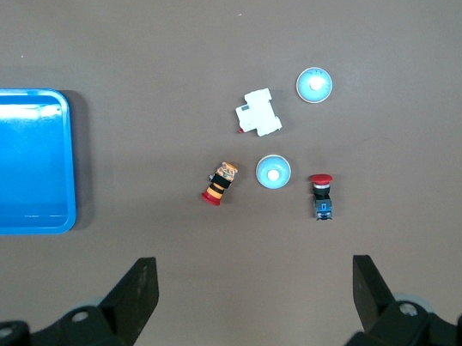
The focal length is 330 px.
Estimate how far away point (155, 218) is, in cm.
63.0
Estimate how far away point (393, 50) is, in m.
0.601
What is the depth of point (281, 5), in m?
0.594
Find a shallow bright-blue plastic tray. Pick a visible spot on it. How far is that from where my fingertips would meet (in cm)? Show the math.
Where the fingertips would meet: at (254, 262), depth ≈ 16.4 cm
Shallow bright-blue plastic tray: at (37, 173), depth ≈ 61.9 cm
Ahead = object depth - fingertip depth = 61.9 - 16.4 = 45.5 cm
Right of the fingertips ≈ -44.0 cm
Down from the fingertips ≈ 0.2 cm
Distance = √(ahead² + right² + down²) = √(45.5² + (-44.0)² + 0.2²) = 63.3 cm
